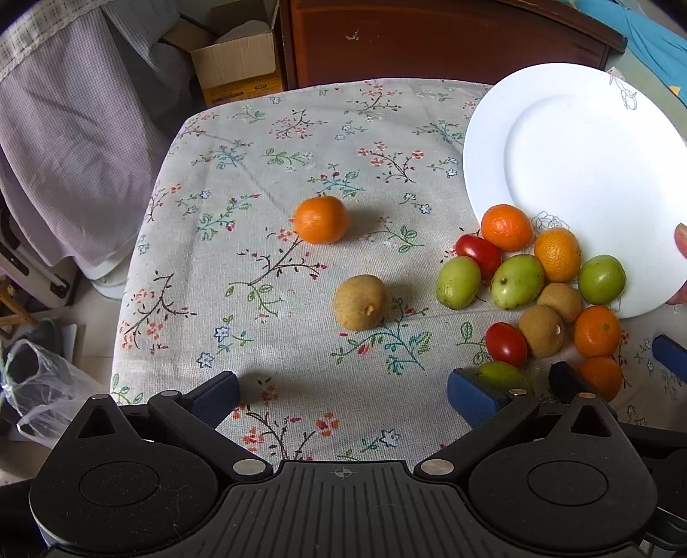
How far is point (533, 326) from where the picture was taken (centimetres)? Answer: 14.5
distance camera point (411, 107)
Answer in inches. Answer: 11.4
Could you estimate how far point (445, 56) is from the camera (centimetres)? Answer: 28.6
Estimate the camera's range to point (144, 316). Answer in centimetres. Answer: 16.9
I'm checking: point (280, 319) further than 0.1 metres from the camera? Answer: yes
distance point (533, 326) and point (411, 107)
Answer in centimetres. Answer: 26.0
